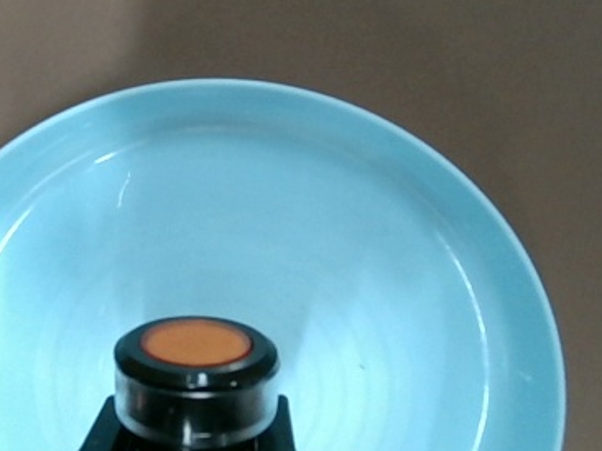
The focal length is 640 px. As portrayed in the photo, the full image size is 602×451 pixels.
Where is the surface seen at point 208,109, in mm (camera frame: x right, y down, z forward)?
(-24, -30, 162)

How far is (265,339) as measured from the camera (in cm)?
14.7

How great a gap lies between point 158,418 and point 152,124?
0.247 ft

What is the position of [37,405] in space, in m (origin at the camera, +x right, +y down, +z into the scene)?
(-0.078, 0.053, 0.182)

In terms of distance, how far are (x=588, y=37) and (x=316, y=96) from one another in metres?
0.076

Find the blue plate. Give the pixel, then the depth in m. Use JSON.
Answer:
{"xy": [393, 255], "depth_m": 0.179}

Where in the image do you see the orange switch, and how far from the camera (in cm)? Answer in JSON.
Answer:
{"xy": [193, 367], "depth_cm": 13.0}

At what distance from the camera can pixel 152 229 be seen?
0.566 feet

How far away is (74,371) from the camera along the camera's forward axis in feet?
0.592

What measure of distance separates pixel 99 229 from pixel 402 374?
0.095 m

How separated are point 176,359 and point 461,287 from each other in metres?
0.085

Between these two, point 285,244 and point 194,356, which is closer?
point 194,356

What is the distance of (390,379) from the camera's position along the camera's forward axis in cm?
18.8

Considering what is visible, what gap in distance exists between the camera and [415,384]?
18.9cm

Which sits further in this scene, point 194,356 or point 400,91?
point 400,91

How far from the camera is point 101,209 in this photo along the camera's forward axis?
169 mm

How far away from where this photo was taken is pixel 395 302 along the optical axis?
183 mm

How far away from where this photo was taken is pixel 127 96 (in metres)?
0.155

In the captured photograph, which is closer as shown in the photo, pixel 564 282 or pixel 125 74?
pixel 125 74
